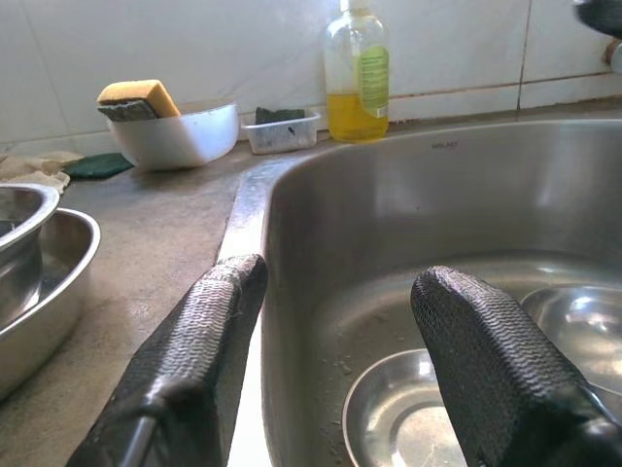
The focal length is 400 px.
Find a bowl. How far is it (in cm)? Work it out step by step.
Location: (185, 141)
Edge pixels: (121, 148), (237, 131)
Span in the image = sqrt((237 - 121)**2 + (148 - 131)**2) = 117 px
Physical span ~ 11.8 cm
Distance from the camera = focal length * physical span / span in the image = 400 * 11.8 / 117 = 40.3 cm
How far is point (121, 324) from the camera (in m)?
0.173
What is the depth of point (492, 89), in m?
0.506
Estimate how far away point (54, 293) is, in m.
0.139
